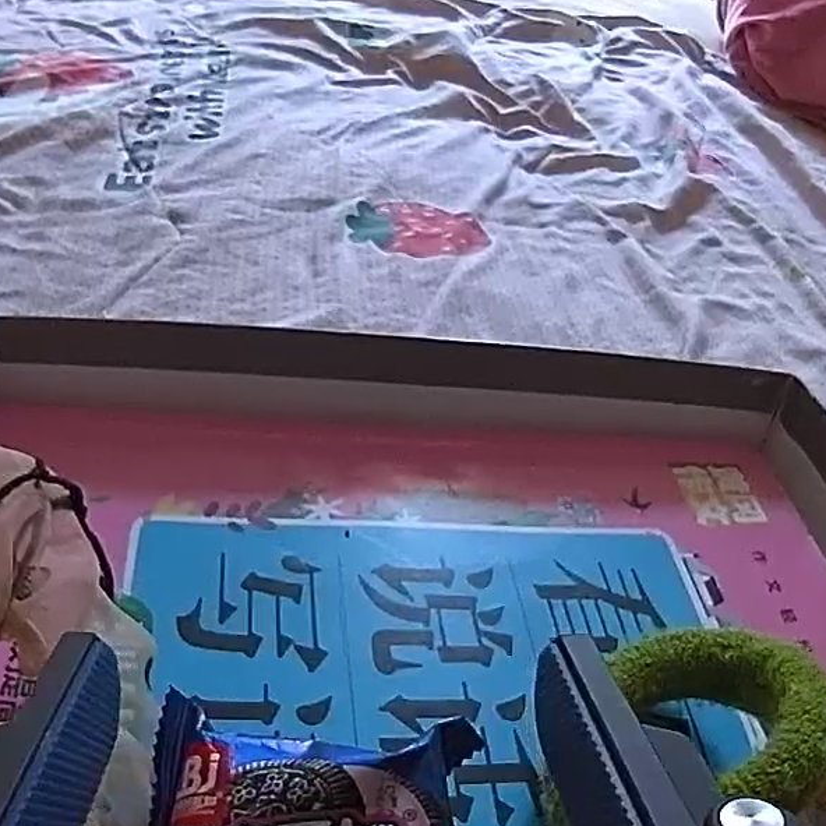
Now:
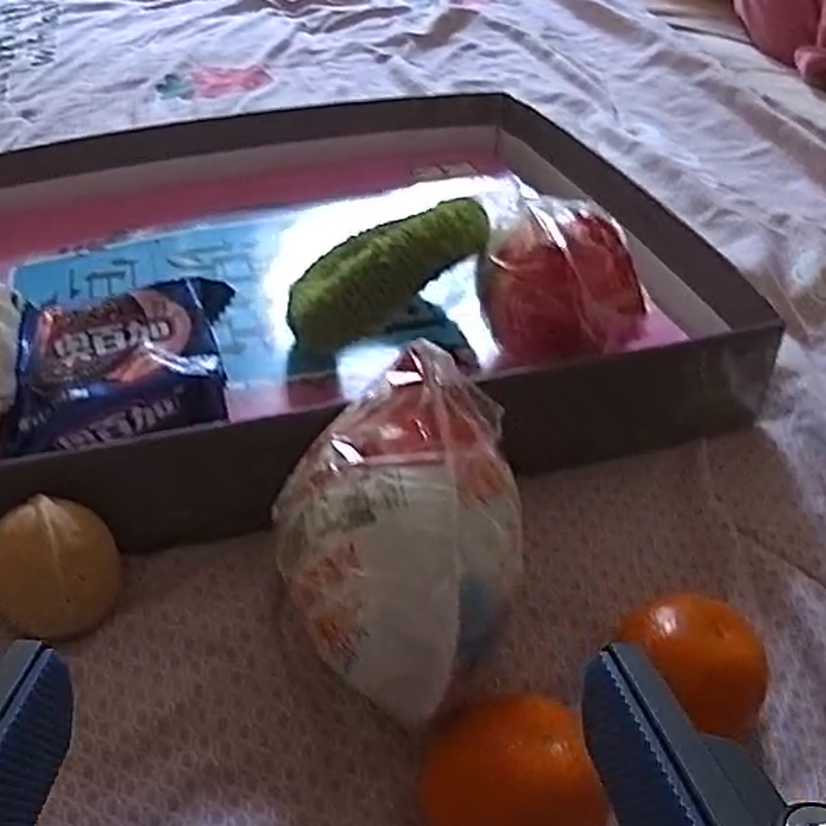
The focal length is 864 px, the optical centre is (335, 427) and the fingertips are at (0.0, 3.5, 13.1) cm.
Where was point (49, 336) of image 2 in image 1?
[212, 809]
